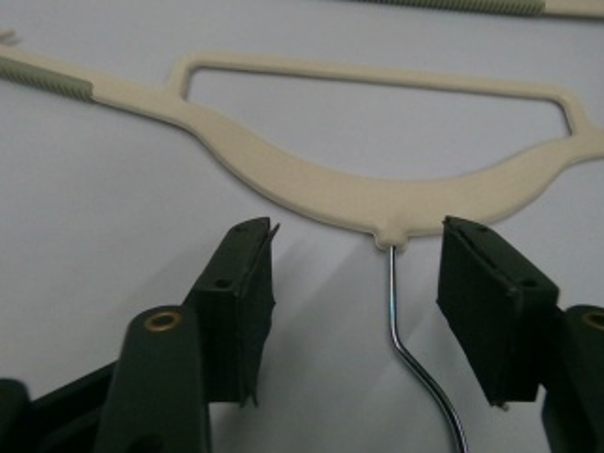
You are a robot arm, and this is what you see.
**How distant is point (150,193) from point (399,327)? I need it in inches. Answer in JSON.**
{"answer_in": 3.3}

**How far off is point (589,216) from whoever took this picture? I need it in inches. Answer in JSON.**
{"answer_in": 5.2}

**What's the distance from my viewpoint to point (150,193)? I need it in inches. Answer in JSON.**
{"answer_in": 5.0}

